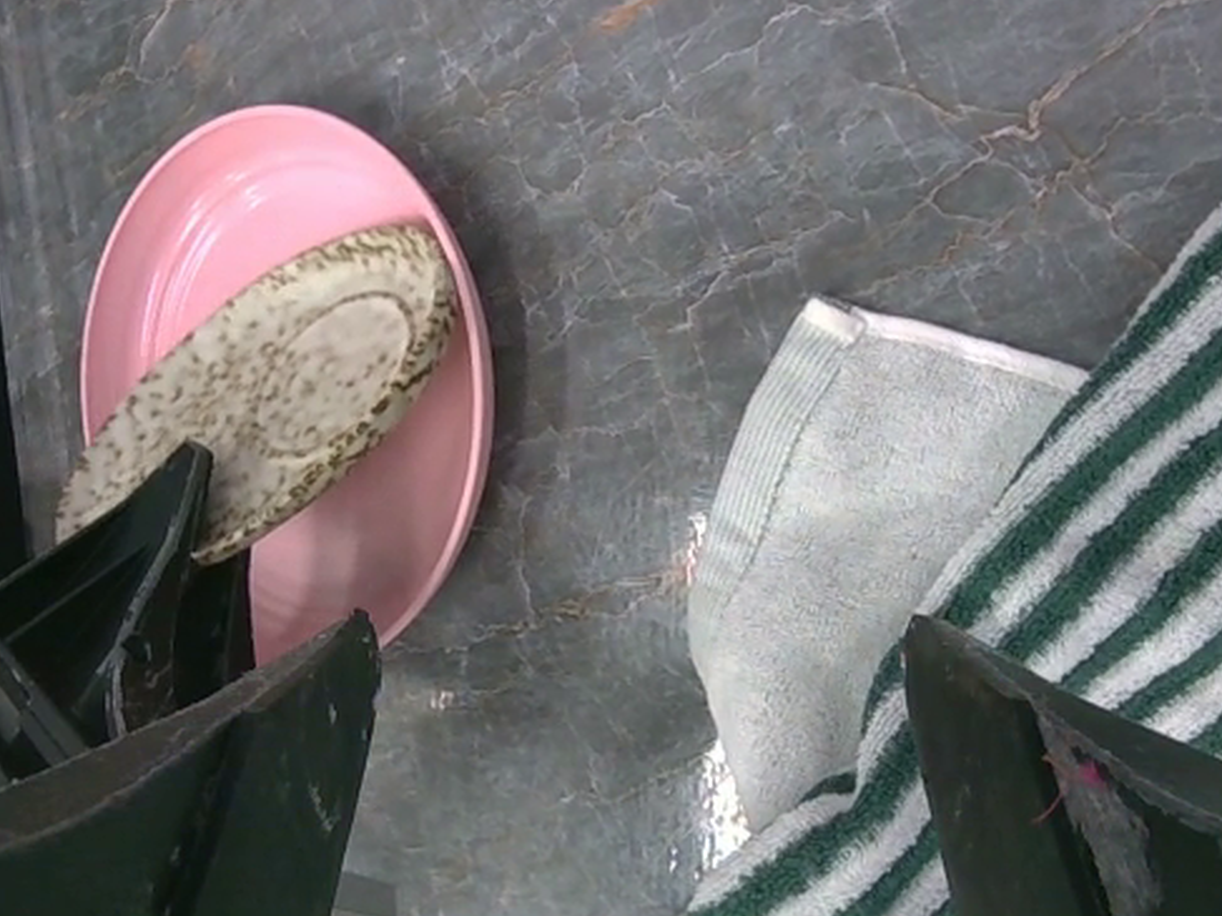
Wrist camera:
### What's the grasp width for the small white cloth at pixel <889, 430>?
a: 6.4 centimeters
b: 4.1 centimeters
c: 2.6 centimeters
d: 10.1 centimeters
a

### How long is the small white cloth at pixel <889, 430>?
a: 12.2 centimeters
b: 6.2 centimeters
a

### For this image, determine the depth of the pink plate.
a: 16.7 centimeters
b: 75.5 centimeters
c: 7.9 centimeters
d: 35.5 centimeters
d

